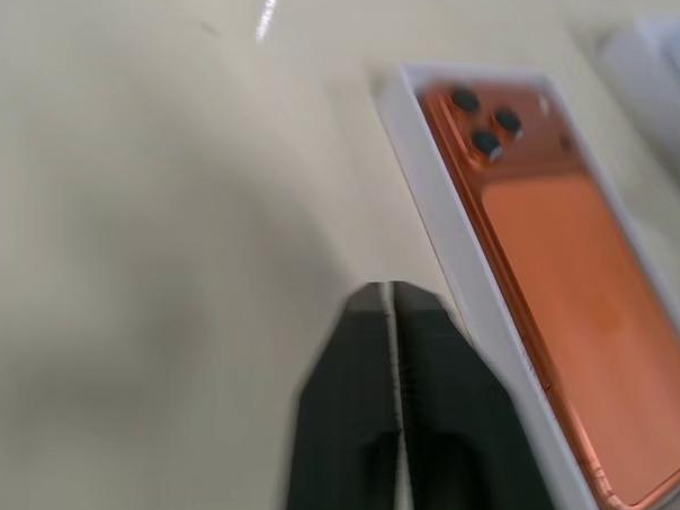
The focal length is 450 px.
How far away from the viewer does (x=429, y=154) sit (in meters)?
0.17

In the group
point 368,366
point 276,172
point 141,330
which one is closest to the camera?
point 368,366

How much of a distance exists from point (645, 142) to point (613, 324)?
0.18m

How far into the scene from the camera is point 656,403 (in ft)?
0.53

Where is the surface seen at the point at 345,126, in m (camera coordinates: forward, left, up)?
(0.183, -0.002, 0.053)

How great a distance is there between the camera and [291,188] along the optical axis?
0.516 ft

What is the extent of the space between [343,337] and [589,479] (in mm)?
115

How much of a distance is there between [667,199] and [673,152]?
0.142 ft

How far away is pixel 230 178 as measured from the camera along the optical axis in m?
0.15

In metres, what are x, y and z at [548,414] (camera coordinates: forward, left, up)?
(0.141, -0.067, -0.051)

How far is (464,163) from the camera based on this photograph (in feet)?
0.55

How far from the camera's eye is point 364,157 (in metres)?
0.18

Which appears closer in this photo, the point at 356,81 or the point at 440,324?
the point at 440,324

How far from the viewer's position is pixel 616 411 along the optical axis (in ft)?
0.49

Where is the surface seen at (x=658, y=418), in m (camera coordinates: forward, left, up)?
(0.158, -0.115, -0.059)

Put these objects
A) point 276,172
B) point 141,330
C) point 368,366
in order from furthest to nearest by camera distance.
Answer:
1. point 276,172
2. point 141,330
3. point 368,366

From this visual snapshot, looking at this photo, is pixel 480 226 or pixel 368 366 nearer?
pixel 368 366

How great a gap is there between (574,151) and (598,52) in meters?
0.16

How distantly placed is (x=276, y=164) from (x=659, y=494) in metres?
0.17

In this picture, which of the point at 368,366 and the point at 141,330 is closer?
the point at 368,366

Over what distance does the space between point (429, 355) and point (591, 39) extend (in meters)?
0.34

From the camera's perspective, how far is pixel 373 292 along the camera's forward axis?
0.301ft

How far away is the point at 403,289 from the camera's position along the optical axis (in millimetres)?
89
